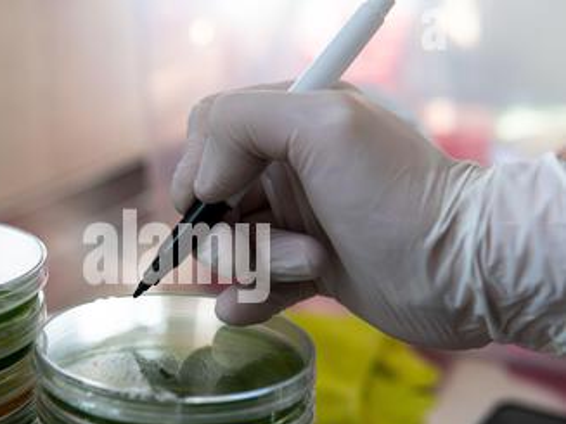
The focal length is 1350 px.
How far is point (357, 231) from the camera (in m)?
0.454
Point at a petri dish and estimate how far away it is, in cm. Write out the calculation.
Pixel: (173, 412)
Endpoints: (38, 402), (312, 423)
Size in the image = sqrt((312 - 38)^2 + (423 - 402)^2) = 275 px
Actual size: about 8.5 cm
Depth = focal length * actual size / size in the image = 1350 * 8.5 / 275 = 41.7 cm
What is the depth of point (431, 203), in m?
0.454
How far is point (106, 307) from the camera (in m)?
0.475
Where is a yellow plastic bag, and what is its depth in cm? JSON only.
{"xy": [366, 388], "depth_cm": 66.5}
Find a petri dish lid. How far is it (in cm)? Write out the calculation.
Pixel: (172, 360)
Endpoints: (37, 353), (314, 374)
Size in the image = sqrt((314 - 37)^2 + (374 - 353)^2) = 278 px
Actual size: about 9.1 cm
Depth = focal length * actual size / size in the image = 1350 * 9.1 / 278 = 44.2 cm
